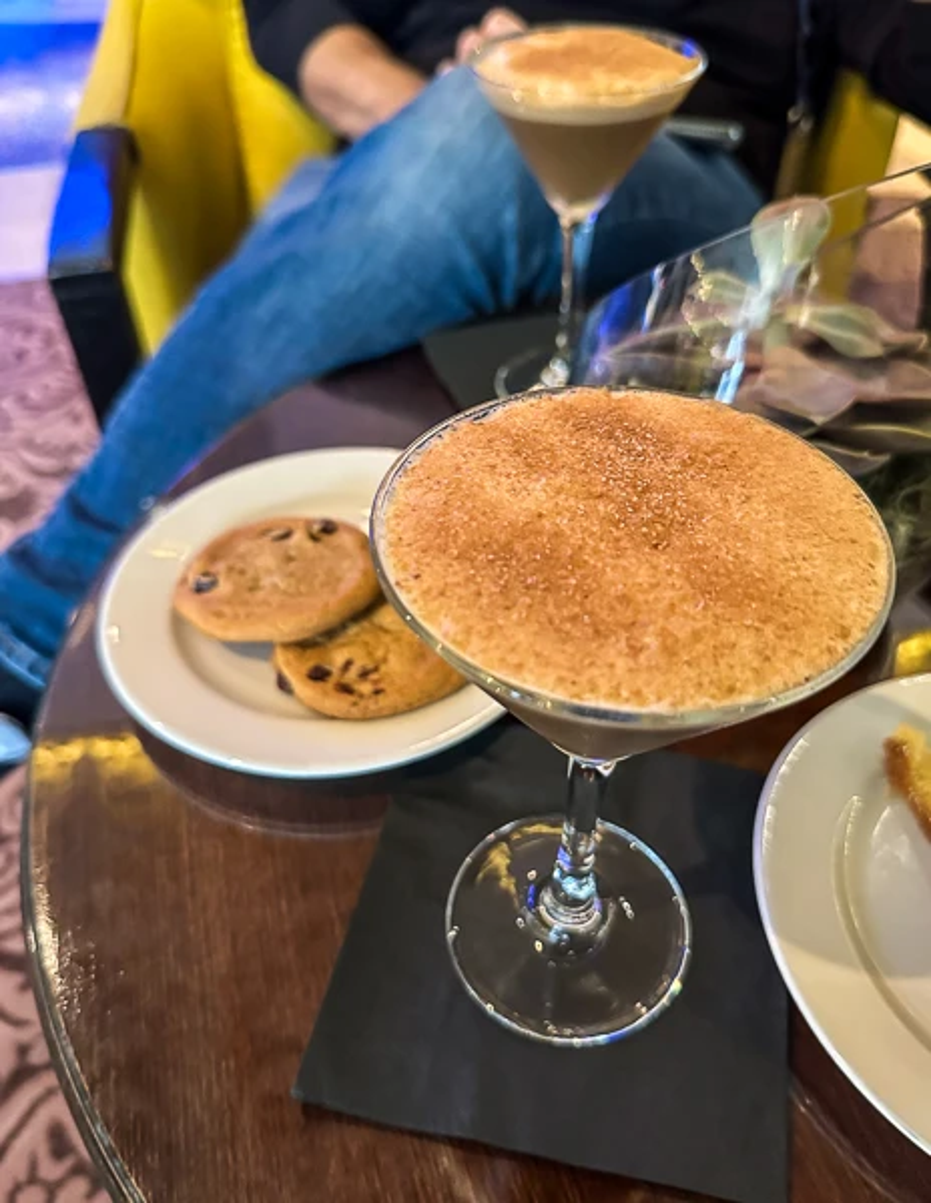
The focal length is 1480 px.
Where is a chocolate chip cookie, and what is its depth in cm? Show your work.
Pixel: (277, 580)
Endpoints: (175, 600), (372, 564)
Size in the image = √((372 - 175)² + (600 - 564)²) = 200 px
Physical size ≈ 6.8 cm
Distance from the camera = focal length × physical size / size in the image = 1480 × 6.8 / 200 = 50.3 cm
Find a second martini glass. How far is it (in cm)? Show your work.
Pixel: (580, 139)
Endpoints: (532, 387), (600, 27)
Size in the image = √((600 - 532)² + (387 - 27)²) = 366 px
Physical size ≈ 14.7 cm
Distance from the camera = focal length × physical size / size in the image = 1480 × 14.7 / 366 = 59.4 cm
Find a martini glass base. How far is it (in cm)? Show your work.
Pixel: (558, 959)
Endpoints: (448, 903), (685, 971)
Size in the image = √((685 - 448)² + (971 - 903)²) = 247 px
Physical size ≈ 7.3 cm
Distance from the camera = focal length × physical size / size in the image = 1480 × 7.3 / 247 = 43.7 cm
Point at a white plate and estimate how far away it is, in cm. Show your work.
Pixel: (241, 676)
Endpoints: (161, 512), (350, 772)
Size in the image = √((350 - 161)² + (772 - 512)²) = 321 px
Physical size ≈ 10.6 cm
Distance from the camera = focal length × physical size / size in the image = 1480 × 10.6 / 321 = 48.9 cm
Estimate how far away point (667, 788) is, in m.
0.465
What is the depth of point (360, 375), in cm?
63.4
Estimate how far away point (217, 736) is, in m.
0.457
